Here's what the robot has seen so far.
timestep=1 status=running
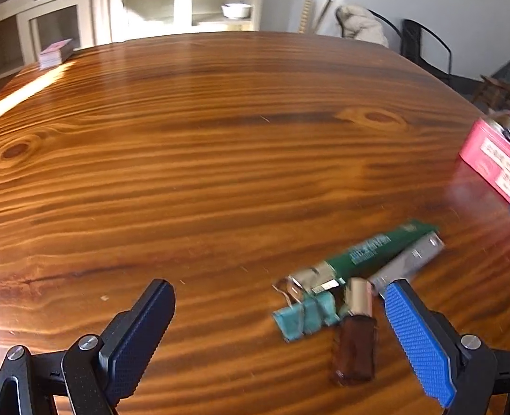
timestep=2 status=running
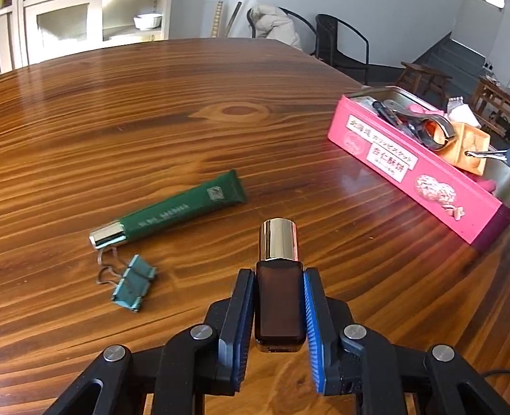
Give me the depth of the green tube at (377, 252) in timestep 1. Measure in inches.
6.8 inches.
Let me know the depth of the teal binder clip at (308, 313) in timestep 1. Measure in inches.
5.8 inches.
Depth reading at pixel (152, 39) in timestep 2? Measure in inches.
55.2 inches.
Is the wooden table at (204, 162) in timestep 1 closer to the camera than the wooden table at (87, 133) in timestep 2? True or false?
True.
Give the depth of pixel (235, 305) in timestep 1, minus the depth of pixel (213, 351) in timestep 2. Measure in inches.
3.3 inches.
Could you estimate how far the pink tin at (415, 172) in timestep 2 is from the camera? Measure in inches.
10.5 inches.
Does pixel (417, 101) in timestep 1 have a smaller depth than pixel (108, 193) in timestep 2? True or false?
False.
